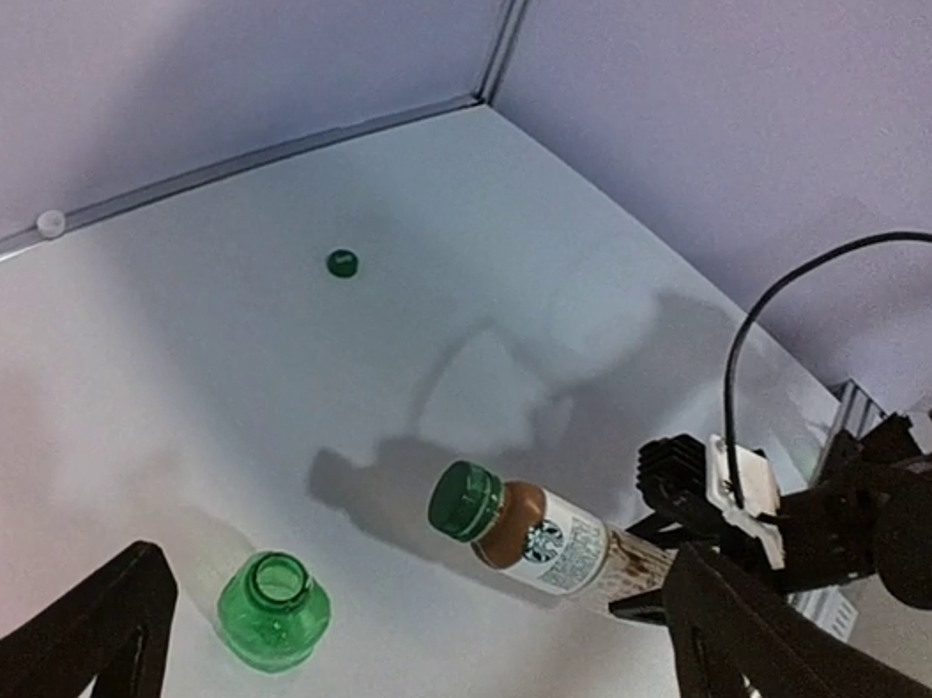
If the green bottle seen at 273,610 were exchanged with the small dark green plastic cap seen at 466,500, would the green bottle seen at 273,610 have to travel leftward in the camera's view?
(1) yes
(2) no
2
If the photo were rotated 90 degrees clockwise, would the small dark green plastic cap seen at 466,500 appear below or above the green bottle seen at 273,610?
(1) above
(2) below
2
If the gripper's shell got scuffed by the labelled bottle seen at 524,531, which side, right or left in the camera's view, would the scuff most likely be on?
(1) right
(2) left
1
